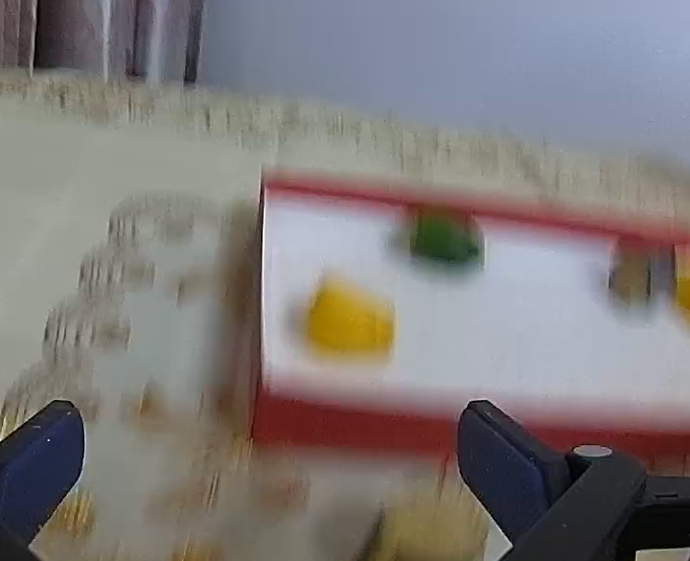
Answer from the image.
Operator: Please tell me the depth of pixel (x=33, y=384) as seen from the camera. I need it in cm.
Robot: About 26.2 centimeters
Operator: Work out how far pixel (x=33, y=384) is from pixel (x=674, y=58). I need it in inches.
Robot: About 43.8 inches
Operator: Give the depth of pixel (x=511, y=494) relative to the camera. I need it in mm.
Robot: About 112 millimeters
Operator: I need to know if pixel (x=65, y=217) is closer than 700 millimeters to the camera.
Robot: Yes
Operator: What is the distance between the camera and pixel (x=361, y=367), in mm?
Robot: About 311 millimeters
